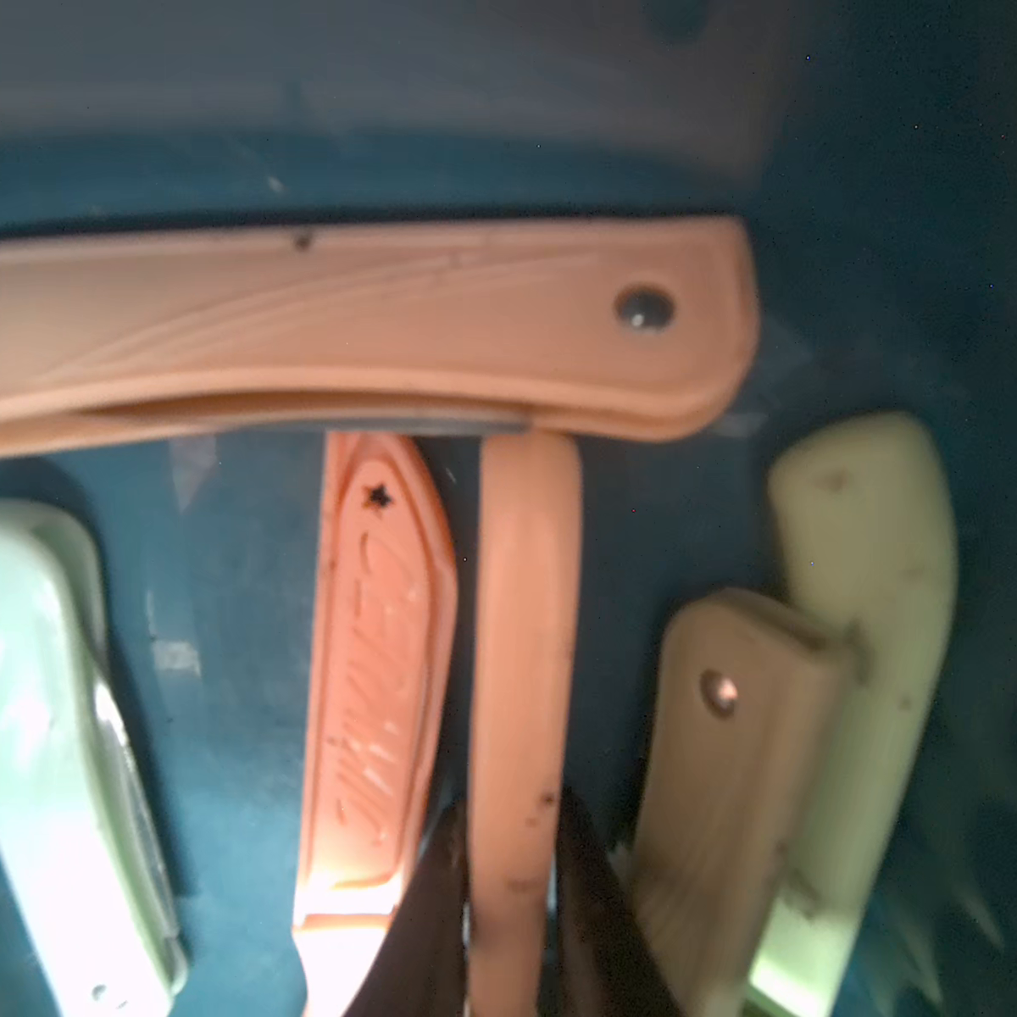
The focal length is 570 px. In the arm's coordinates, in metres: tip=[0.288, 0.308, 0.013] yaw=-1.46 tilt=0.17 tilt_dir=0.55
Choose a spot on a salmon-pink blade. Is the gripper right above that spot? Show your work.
Salmon-pink blade: pixel (381, 670)
Going straight down, the gripper lands at: (527, 833)
Gap right in the picture ≈ -0.021 m
Gap up in the picture ≈ 0.031 m
Picture right, in the arm's axes = (cos(yaw), sin(yaw)) = (cos(-1.46), sin(-1.46)) = (0.111, -0.994)
Picture up, in the arm's axes = (-sin(yaw), cos(yaw)) = (0.994, 0.111)
Move = gap right × picture right + gap up × picture up = -0.021 × (0.111, -0.994) + 0.031 × (0.994, 0.111) = (0.028, 0.024) m
New position = tip + move = (0.288, 0.308) + (0.028, 0.024) = (0.316, 0.332) m
Length of the move = √(0.028² + 0.024²) = 0.037 m
Lined up (within 0.02 m)? 0.037 ≥ 0.02, so no
